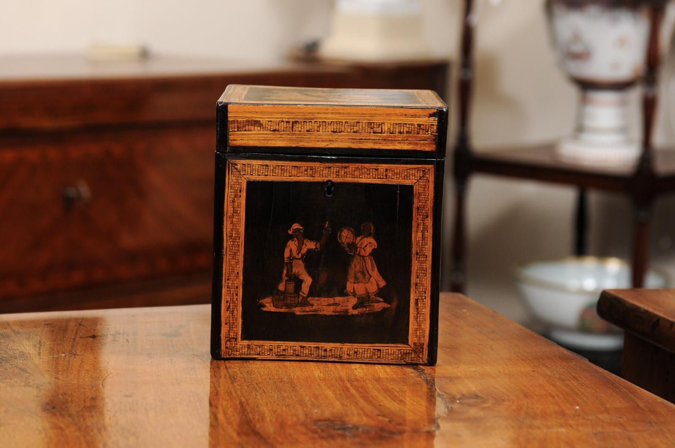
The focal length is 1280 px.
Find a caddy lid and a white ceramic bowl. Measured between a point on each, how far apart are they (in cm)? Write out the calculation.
Caddy lid: at (330, 121), depth ~ 63.1 cm
White ceramic bowl: at (576, 297), depth ~ 133.9 cm
Difference across the image ~ 28.3 cm
Depth difference = 133.9 - 63.1 = 70.8 cm
Straight-line distance = sqrt(difference across the image**2 + depth difference**2) = sqrt(28.3**2 + 70.8**2) = 76.2 cm
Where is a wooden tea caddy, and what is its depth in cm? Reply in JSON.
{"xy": [327, 224], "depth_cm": 64.0}
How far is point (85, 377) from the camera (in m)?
0.616
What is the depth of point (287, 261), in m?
0.643
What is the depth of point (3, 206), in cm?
115.3
